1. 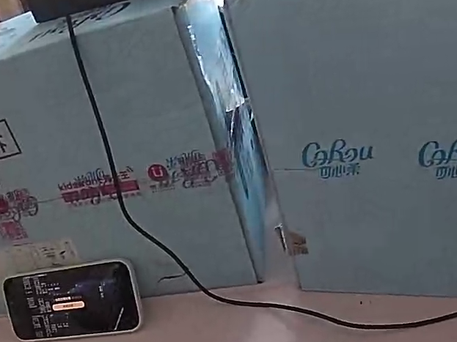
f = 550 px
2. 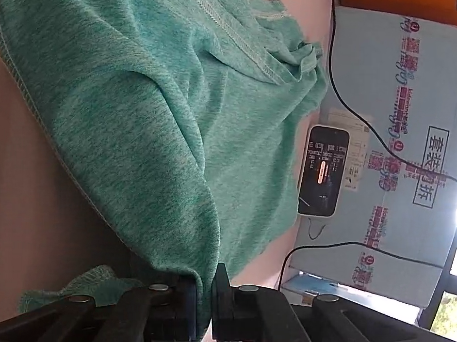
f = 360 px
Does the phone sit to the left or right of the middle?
right
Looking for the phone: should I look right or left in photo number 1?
left
